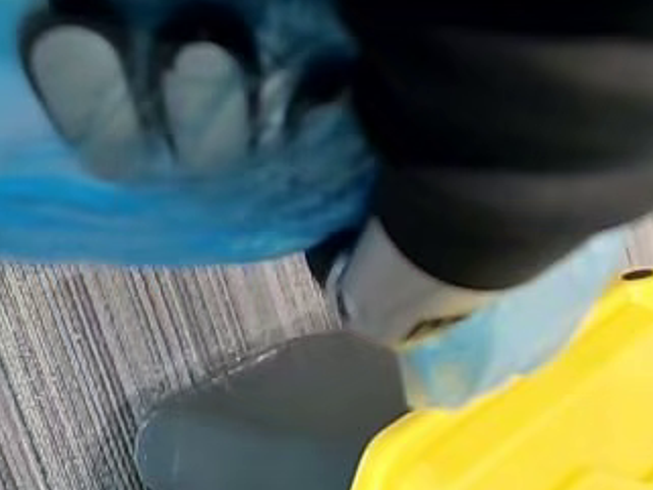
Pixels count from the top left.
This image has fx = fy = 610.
the spot at (391, 228) compared to the spot at (90, 352), nearer: the spot at (391, 228)
the spot at (171, 13) z distance from camera: 3 inches
the spot at (7, 289) z-depth: 22 inches
the spot at (112, 342) distance from lens: 24 inches
the spot at (80, 86) observed depth: 3 inches
